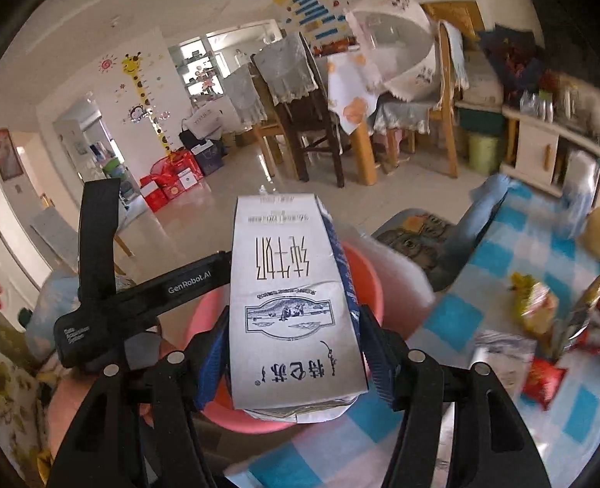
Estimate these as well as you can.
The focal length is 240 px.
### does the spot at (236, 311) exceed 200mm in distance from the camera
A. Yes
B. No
B. No

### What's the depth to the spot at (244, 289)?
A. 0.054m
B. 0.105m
B. 0.105m

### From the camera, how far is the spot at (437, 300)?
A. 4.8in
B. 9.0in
B. 9.0in

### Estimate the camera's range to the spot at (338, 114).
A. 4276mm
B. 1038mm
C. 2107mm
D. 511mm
B. 1038mm

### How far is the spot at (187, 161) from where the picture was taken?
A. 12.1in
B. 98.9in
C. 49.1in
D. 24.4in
B. 98.9in

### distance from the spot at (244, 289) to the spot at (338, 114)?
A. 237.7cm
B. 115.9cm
B. 115.9cm

